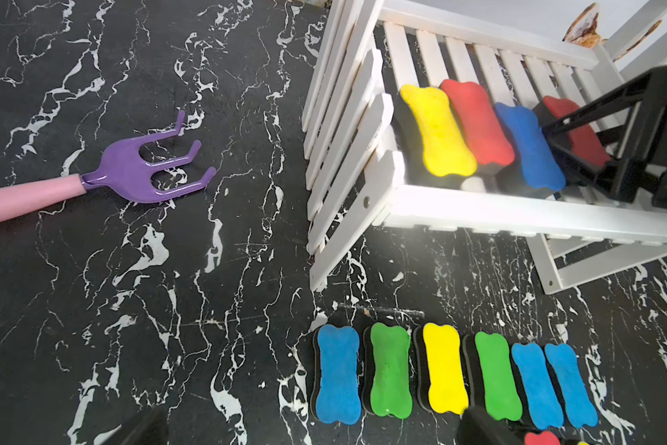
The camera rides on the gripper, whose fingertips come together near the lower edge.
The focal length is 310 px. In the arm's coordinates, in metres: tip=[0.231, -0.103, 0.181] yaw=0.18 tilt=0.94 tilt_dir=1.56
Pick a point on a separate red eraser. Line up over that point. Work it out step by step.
Separate red eraser: pixel (577, 131)
Where the gripper would land: (258, 414)
Offset right in the picture ≈ 0.204 m
Offset up in the picture ≈ 0.174 m
Picture right, in the arm's axes = (cos(yaw), sin(yaw)) = (cos(0.18), sin(0.18)) = (0.984, 0.179)
Picture up, in the arm's axes = (-sin(yaw), cos(yaw)) = (-0.179, 0.984)
Move = offset right × picture right + offset up × picture up = 0.204 × (0.984, 0.179) + 0.174 × (-0.179, 0.984) = (0.170, 0.208) m
New position = tip + move = (0.231, -0.103) + (0.170, 0.208) = (0.401, 0.105) m
Distance to move = √(0.170² + 0.208²) = 0.269 m
Lined up to begin with (within 0.02 m)? 0.269 ≥ 0.02, so no
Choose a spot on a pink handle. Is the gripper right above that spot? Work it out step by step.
Pink handle: pixel (72, 189)
Where the gripper would land: (258, 414)
Offset right in the picture ≈ -0.173 m
Offset up in the picture ≈ 0.164 m
Picture right, in the arm's axes = (cos(yaw), sin(yaw)) = (cos(0.18), sin(0.18)) = (0.984, 0.179)
Picture up, in the arm's axes = (-sin(yaw), cos(yaw)) = (-0.179, 0.984)
Move = offset right × picture right + offset up × picture up = -0.173 × (0.984, 0.179) + 0.164 × (-0.179, 0.984) = (-0.200, 0.130) m
New position = tip + move = (0.231, -0.103) + (-0.200, 0.130) = (0.031, 0.027) m
Distance to move = √((-0.200)² + 0.130²) = 0.239 m
Lined up (within 0.02 m)? 0.239 ≥ 0.02, so no
